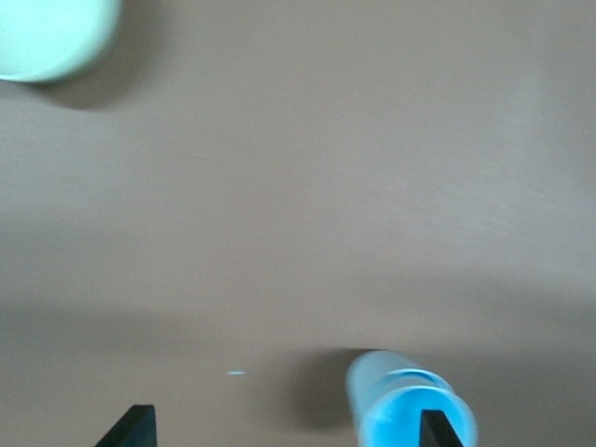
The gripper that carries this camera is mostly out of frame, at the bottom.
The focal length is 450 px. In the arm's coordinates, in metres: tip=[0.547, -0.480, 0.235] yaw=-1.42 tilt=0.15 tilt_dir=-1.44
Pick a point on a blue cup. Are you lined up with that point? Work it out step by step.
Blue cup: at (390, 388)
Spot straight below the gripper: (266, 310)
Offset right in the image ≈ 0.085 m
Offset up in the image ≈ -0.043 m
Image right, in the arm's axes = (cos(yaw), sin(yaw)) = (cos(-1.42), sin(-1.42)) = (0.150, -0.989)
Image up, in the arm's axes = (-sin(yaw), cos(yaw)) = (0.989, 0.150)
Move = offset right · image right + offset up · image up = 0.085 · (0.150, -0.989) + (-0.043) · (0.989, 0.150) = (-0.030, -0.091) m
Target = tip + move = (0.547, -0.480) + (-0.030, -0.091) = (0.517, -0.571) m
Length of the move = √((-0.030)² + (-0.091)²) = 0.096 m
Lined up (within 0.02 m)? 0.096 ≥ 0.02, so no
